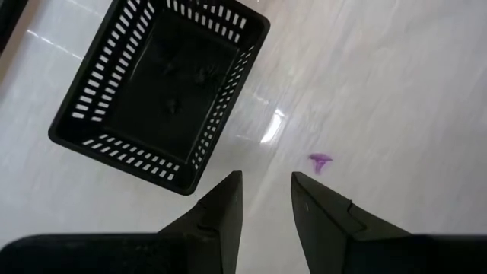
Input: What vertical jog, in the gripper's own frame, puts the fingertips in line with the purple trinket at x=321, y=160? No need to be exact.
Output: down by 6 centimetres
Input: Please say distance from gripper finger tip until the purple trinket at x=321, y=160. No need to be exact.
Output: about 17 centimetres
